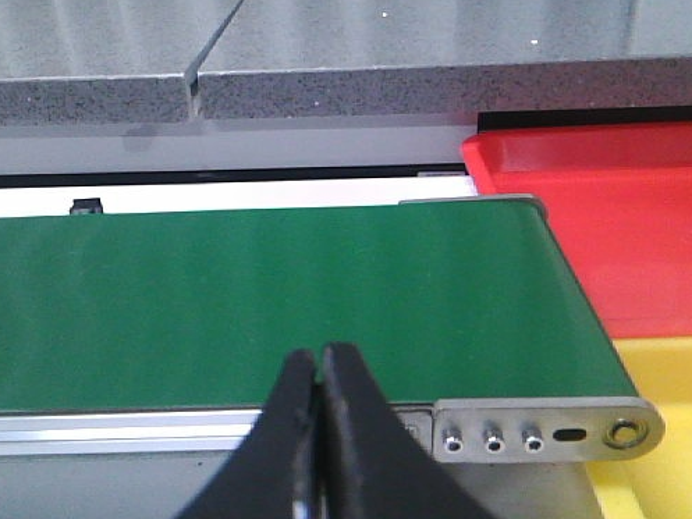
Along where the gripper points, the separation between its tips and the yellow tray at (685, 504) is 0.129m.
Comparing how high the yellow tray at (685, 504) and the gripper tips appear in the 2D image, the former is lower.
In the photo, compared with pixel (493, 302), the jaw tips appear lower.
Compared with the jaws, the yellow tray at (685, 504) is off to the right.
